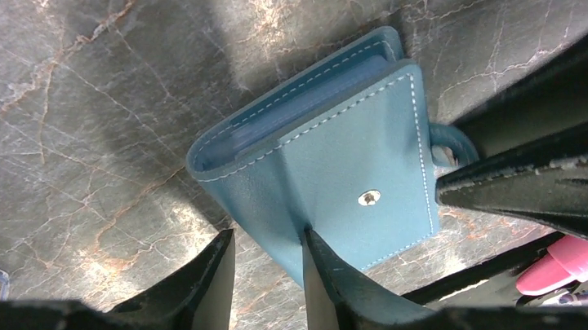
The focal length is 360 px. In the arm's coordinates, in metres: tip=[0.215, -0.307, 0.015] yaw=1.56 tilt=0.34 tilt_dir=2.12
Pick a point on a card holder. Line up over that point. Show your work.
Card holder: at (314, 161)
Spot straight below the gripper: (268, 237)
Gap right in the image ≈ 0.013 m
Gap up in the image ≈ 0.044 m
Image right, in the arm's axes = (cos(yaw), sin(yaw)) = (cos(1.56), sin(1.56)) = (0.011, 1.000)
Image up, in the arm's axes = (-sin(yaw), cos(yaw)) = (-1.000, 0.011)
Move = gap right · image right + gap up · image up = 0.013 · (0.011, 1.000) + 0.044 · (-1.000, 0.011) = (-0.044, 0.013) m
New position = tip + move = (0.215, -0.307) + (-0.044, 0.013) = (0.171, -0.294) m
Length of the move = √((-0.044)² + 0.013²) = 0.046 m
Lined up to begin with (within 0.02 m)? 0.046 ≥ 0.02, so no
